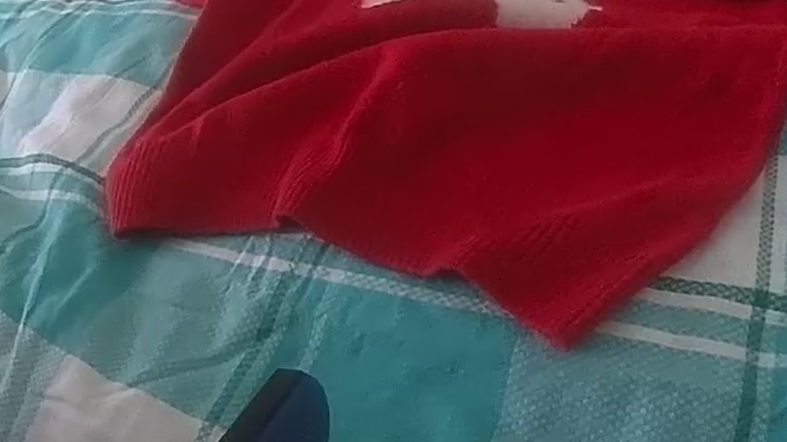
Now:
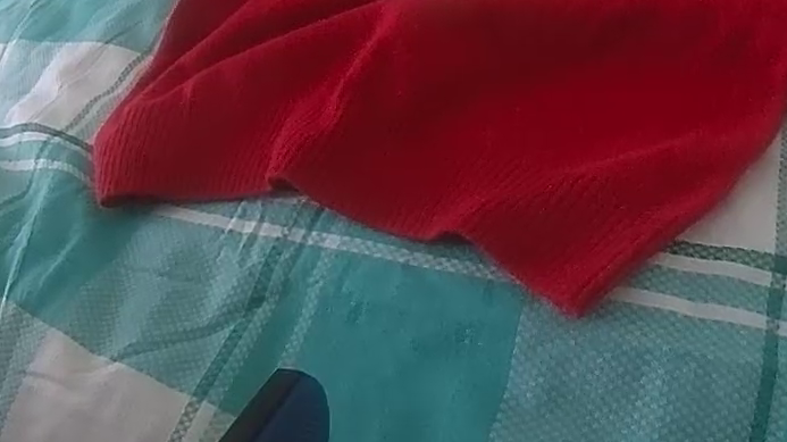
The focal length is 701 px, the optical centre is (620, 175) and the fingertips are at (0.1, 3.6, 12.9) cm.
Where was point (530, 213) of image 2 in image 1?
[523, 251]
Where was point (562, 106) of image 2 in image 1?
[554, 147]
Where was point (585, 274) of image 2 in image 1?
[573, 309]
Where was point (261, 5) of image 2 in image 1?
[266, 44]
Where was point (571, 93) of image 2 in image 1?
[563, 135]
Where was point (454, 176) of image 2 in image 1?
[452, 215]
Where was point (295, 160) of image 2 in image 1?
[301, 198]
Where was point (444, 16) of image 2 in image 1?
[442, 58]
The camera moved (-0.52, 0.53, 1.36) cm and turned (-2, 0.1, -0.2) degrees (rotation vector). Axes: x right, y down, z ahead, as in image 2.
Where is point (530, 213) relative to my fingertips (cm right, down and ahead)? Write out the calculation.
In image 1: (523, 251)
Lens distortion: too large to triangulate
Depth by eye ≈ 22.4 cm
Right of the camera = (x − centre x) × depth ÷ focal length = (530 − 620) × 22.4 ÷ 701 = -2.9 cm
Down from the camera = (y − centre y) × depth ÷ focal length = (213 − 175) × 22.4 ÷ 701 = 1.2 cm
Offset = (right, down, depth) − fingertips = (-2.9, 1.2, 22.4) − (0.1, 3.6, 12.9) = (-3.0, -2.4, 9.5) cm
Would the fingertips close on that exact spot? no
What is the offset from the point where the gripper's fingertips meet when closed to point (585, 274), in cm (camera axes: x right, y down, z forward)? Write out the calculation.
In image 1: (573, 309)
Lens distortion: too large to triangulate
Depth by eye ≈ 21.3 cm
Right of the camera = (x − centre x) × depth ÷ focal length = (585 − 620) × 21.3 ÷ 701 = -1.1 cm
Down from the camera = (y − centre y) × depth ÷ focal length = (274 − 175) × 21.3 ÷ 701 = 3.0 cm
Offset = (right, down, depth) − fingertips = (-1.1, 3.0, 21.3) − (0.1, 3.6, 12.9) = (-1.2, -0.6, 8.4) cm
Would the fingertips close on that exact spot? no
